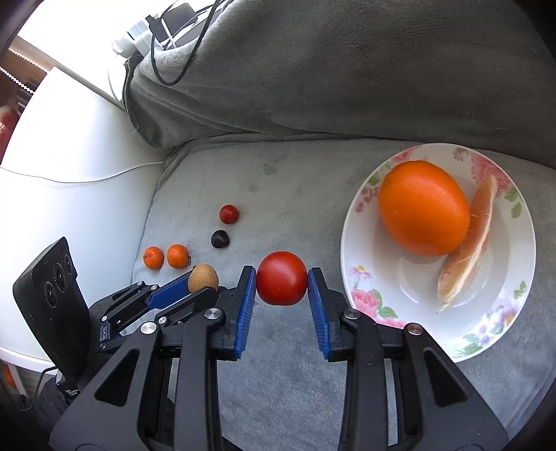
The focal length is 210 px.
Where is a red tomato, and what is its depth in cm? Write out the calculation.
Location: (282, 273)
Edge pixels: (281, 251), (281, 305)
Span in pixels = 305 - 251 = 54 px
True span ≈ 3.2 cm
Depth = focal length × true span / span in pixels = 210 × 3.2 / 54 = 12.4 cm
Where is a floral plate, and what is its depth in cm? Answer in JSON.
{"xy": [389, 282], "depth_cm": 15.2}
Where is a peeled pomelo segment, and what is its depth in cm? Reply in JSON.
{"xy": [460, 270], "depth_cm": 10.1}
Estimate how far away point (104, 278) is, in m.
0.328
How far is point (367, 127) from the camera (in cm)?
19.8
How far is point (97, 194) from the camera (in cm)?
31.0
